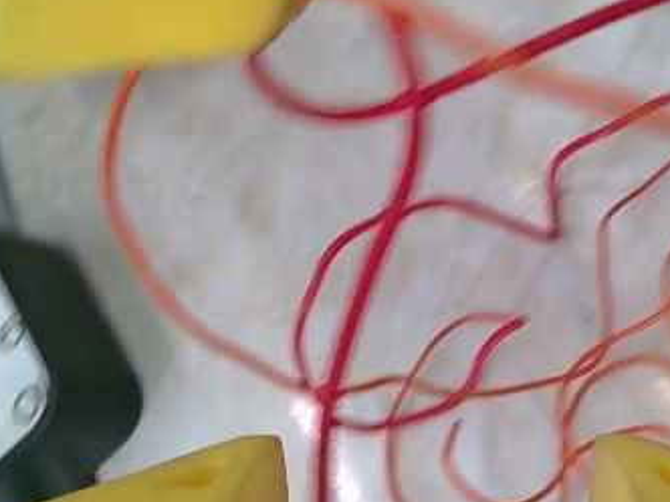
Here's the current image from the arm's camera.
Estimate the real-world distance between the spot at (229, 208) and the spot at (487, 416). Give it in centimetres. Roughly is fine. Answer in JSON.
Answer:
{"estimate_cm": 13}
Estimate the real-world distance between the spot at (656, 71) and the spot at (378, 414). Give it in centimetres. Roughly is fine. Answer in JSON.
Answer:
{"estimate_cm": 14}
Estimate the real-world distance between the spot at (447, 140) and the spot at (75, 299). Give it in centimetres. Roughly is fine. Answer in JSON.
Answer:
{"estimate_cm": 15}
What's the z-distance of the spot at (75, 299) from the camera in centimetres? Roughly is fine. Answer in JSON.
Answer:
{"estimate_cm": 31}
Work out which of the spot at (656, 71) and the spot at (229, 208) is closer to the camera. Answer in JSON.
Answer:
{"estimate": "spot at (656, 71)"}
Where along the depth axis is the spot at (511, 359), counting from the camera in centimetres? Roughly is fine. Answer in JSON.
Answer:
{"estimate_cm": 24}
Camera distance of the spot at (378, 414) in centimetres? Roughly is fine. Answer in JSON.
Answer:
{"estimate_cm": 26}
Is distance camera to the spot at (447, 140) smaller than 60cm? Answer in JSON.
Answer:
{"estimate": true}
